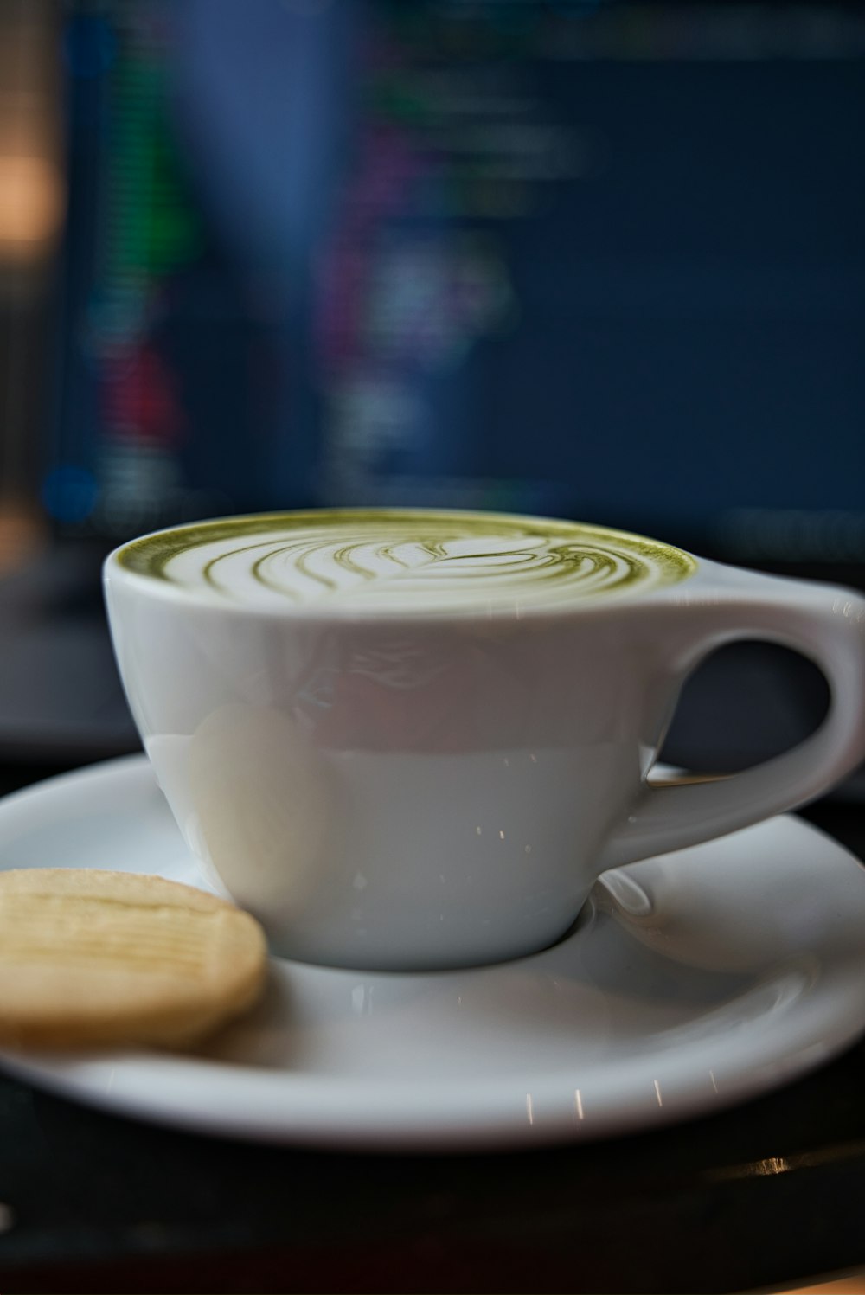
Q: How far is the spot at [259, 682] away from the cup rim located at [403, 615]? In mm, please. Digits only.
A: 27
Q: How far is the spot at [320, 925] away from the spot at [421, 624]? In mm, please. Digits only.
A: 61
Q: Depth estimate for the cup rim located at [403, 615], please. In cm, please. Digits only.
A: 29.4
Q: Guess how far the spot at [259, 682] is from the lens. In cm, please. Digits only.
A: 30.2
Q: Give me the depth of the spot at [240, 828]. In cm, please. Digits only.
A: 31.9
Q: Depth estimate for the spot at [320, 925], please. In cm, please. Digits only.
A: 32.2
